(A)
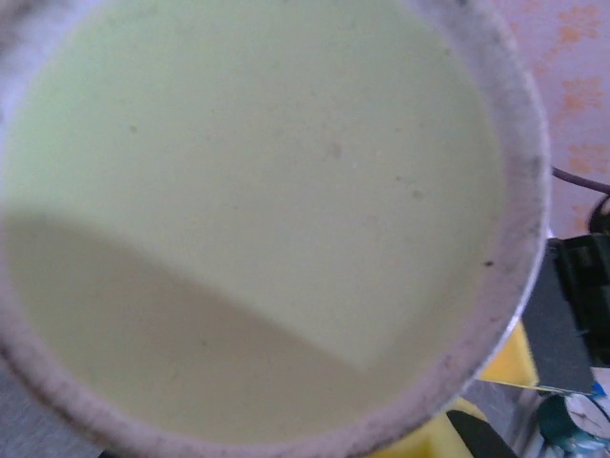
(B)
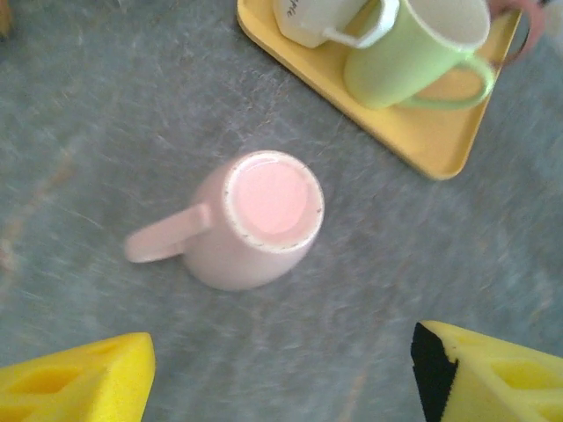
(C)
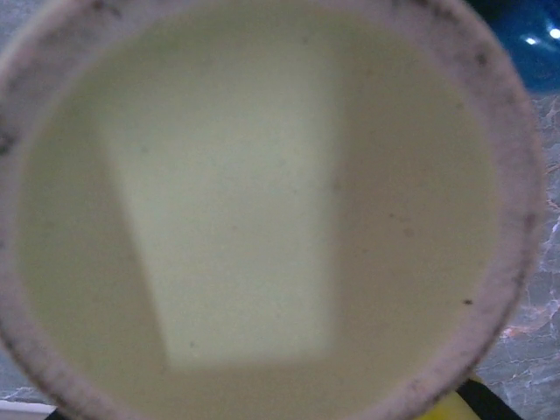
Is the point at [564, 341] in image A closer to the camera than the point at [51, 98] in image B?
yes

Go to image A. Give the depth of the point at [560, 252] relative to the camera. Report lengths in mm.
168 mm

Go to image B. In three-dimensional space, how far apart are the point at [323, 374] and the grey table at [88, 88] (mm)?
278 mm

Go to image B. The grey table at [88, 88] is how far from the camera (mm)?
258 mm

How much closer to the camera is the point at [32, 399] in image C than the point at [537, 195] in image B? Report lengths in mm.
225 mm

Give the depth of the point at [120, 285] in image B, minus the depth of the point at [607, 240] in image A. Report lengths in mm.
59 mm

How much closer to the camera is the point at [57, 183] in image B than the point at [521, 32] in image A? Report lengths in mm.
332 mm

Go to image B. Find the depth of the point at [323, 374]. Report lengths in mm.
260 mm

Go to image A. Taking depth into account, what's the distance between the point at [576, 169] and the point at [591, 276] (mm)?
504 mm

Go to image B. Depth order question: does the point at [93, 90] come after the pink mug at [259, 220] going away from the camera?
yes

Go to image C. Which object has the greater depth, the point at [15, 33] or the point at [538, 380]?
the point at [538, 380]

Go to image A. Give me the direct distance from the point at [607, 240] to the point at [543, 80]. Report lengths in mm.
508 mm

